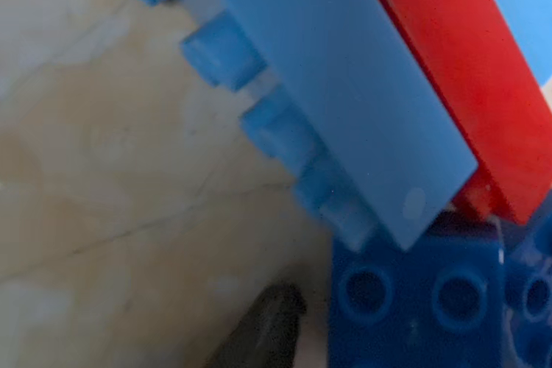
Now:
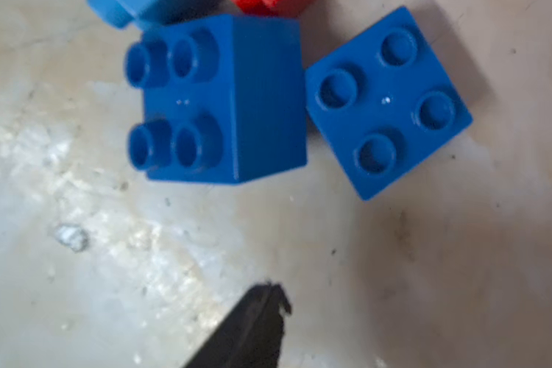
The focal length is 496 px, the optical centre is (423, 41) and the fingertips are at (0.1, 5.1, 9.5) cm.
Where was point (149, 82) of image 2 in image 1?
[391, 314]
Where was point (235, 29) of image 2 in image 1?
[504, 256]
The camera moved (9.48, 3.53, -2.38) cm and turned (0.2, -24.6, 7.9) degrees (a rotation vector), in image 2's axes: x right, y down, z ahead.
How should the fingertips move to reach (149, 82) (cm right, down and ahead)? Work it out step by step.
Same point in image 1: (391, 314)
Lens distortion: small
Corrected for the turn = (391, 314) rotated by (-0.2, 24.6, -7.9) degrees = (655, 326)
Parallax in x = 655 - 149 = 506 px
Pixels from centre = 655 - 423 = 232 px
Depth = (focal length · move right - pixels from centre · move ahead) / parallax = (496 · 9.48 - 232 · (-2.38)) / 506 = (4702.08 - (-552.16)) / 506 = 5254.24 / 506 = 10.4 cm
Right of the camera = (x - centre x) · depth / focal length = (149 - 423) · 10.4 / 496 = -5.7 cm
Down from the camera = (y - centre y) · depth / focal length = (82 - 41) · 10.4 / 496 = 0.9 cm
Offset = (right, down, depth) - fingertips = (-5.7, 0.9, 10.4) - (0.1, 5.1, 9.5) = (-5.8, -4.2, 0.9) cm
Between the fingers? no
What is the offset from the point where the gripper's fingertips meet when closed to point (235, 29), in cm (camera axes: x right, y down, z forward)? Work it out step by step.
Same point in image 1: (504, 256)
Lens distortion: small
Corrected for the turn = (504, 256) rotated by (-0.2, 24.6, -7.9) degrees = (794, 270)
Parallax in x = 794 - 235 = 559 px
Pixels from centre = 794 - 423 = 371 px
Depth = (focal length · move right - pixels from centre · move ahead) / parallax = (496 · 9.48 - 371 · (-2.38)) / 559 = (4702.08 - (-882.98)) / 559 = 5585.06 / 559 = 10.0 cm
Right of the camera = (x - centre x) · depth / focal length = (235 - 423) · 10.0 / 496 = -3.8 cm
Down from the camera = (y - centre y) · depth / focal length = (29 - 41) · 10.0 / 496 = -0.2 cm
Offset = (right, down, depth) - fingertips = (-3.8, -0.2, 10.0) - (0.1, 5.1, 9.5) = (-3.9, -5.3, 0.5) cm
Between the fingers? no
